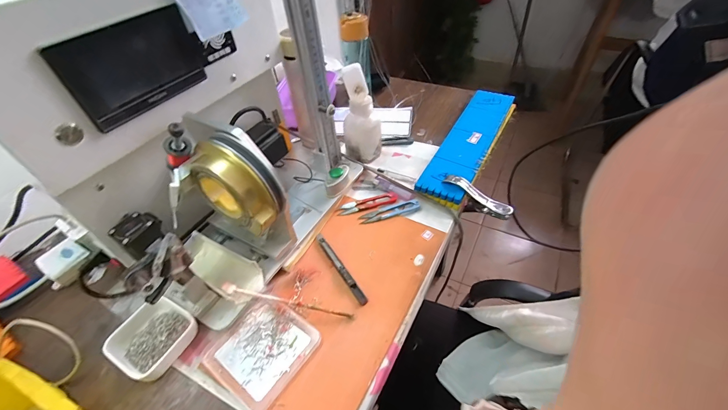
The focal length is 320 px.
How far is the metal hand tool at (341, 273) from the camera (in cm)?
45.7
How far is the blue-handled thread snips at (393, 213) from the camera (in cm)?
52.3
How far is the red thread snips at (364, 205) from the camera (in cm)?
53.8
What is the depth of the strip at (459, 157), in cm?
62.3
